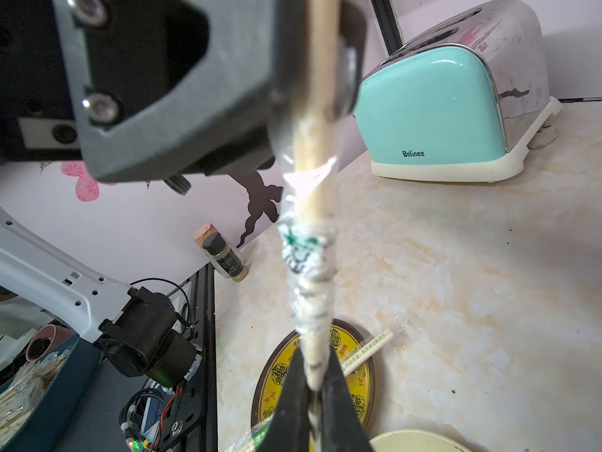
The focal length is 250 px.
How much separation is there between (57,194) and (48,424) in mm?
407

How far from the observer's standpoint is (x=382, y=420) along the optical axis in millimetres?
237

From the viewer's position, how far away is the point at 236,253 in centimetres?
56.8

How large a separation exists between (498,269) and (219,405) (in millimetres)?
387

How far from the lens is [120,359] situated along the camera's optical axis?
1.137ft

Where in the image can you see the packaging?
(306, 258)

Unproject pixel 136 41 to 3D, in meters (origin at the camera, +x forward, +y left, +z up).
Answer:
(0.067, 0.043, 0.045)

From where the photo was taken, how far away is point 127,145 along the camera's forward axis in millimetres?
63

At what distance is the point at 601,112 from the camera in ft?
1.11

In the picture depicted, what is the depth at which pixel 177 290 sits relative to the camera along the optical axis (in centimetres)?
70.1

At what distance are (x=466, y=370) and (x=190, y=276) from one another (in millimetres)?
672

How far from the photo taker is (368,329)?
12.22 inches

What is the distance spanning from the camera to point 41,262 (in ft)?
1.03

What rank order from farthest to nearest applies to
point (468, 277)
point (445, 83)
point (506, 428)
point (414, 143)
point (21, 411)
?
1. point (21, 411)
2. point (414, 143)
3. point (445, 83)
4. point (468, 277)
5. point (506, 428)

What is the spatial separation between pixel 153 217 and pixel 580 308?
750 millimetres

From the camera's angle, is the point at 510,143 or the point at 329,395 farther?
the point at 510,143

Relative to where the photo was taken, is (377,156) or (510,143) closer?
(510,143)

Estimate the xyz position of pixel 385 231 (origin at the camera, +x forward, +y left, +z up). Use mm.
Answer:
(420, -143, -7)
